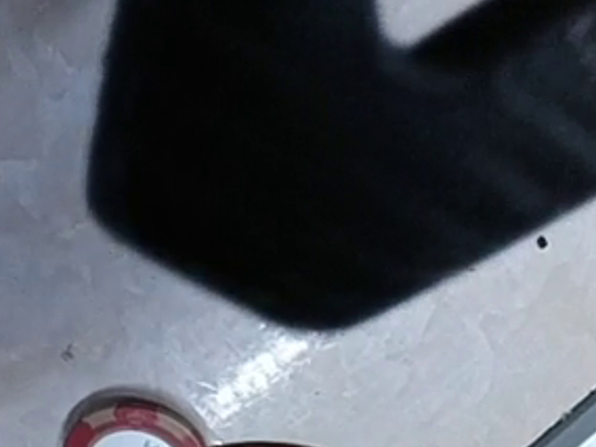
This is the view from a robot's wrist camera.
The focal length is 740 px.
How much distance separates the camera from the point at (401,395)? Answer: 19 centimetres.
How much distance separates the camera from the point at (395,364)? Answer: 19 centimetres.
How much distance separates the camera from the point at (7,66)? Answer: 16 centimetres.
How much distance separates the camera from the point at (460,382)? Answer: 19 centimetres.
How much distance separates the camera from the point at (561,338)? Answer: 19 centimetres.
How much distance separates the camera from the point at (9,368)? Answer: 18 centimetres.
